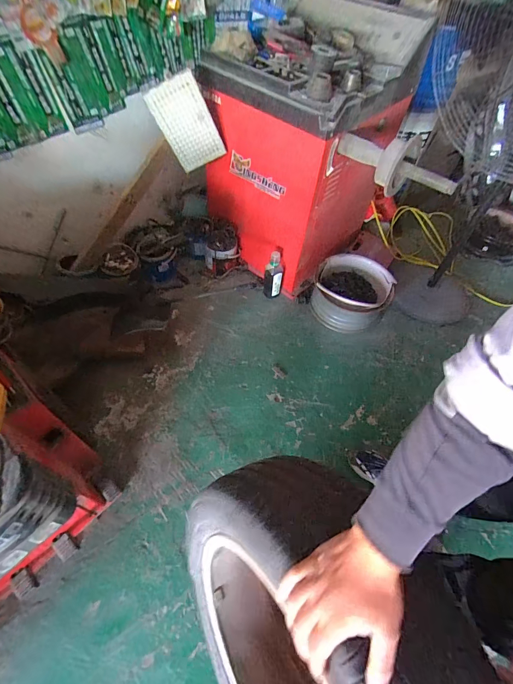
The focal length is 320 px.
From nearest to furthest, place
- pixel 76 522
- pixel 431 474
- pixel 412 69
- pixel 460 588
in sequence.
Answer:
pixel 431 474 < pixel 460 588 < pixel 76 522 < pixel 412 69

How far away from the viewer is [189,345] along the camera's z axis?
1.386 m

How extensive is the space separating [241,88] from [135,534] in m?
1.518

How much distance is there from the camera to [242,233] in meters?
1.525

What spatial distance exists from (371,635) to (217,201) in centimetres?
155.7

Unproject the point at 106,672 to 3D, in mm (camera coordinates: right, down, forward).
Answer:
(-370, 817, 798)

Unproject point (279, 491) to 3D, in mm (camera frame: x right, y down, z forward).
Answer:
(38, 251, 541)

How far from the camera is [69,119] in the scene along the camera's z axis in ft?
3.826

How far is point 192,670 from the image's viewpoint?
2.652ft

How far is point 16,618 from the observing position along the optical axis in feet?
2.784

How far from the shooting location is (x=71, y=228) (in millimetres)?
1394

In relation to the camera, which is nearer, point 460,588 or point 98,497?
point 460,588

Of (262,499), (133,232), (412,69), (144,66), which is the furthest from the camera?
(133,232)

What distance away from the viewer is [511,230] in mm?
1803

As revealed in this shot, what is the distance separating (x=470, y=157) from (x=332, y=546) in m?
2.081

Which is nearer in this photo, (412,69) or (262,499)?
(262,499)

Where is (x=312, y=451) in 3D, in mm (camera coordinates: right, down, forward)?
(201, 392, 1153)

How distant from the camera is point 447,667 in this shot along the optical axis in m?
0.645

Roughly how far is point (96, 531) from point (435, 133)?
2154mm

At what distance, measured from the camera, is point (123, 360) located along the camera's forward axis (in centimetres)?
127.2

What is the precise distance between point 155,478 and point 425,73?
176.3 centimetres

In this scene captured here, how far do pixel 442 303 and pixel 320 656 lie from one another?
1.580 m

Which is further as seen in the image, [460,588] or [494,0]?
[494,0]
